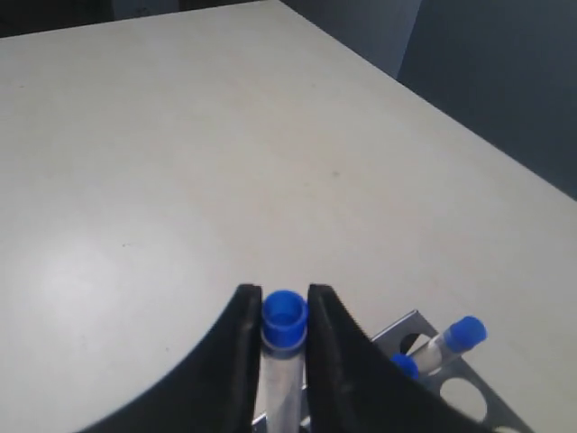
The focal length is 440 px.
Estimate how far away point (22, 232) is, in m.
0.348
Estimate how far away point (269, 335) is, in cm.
10.7
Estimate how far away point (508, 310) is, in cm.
34.9
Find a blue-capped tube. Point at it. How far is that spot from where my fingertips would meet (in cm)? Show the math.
Where the fingertips would meet: pixel (285, 316), depth ≈ 12.0 cm
Blue-capped tube: pixel (467, 333), depth ≈ 19.4 cm
Forward = object depth - fingertip depth = 19.4 - 12.0 = 7.4 cm
Right of the fingertips ≈ 7.9 cm
Down from the fingertips ≈ 2.7 cm
Total distance = √(forward² + right² + down²) = √(7.4² + 7.9² + 2.7²) = 11.2 cm
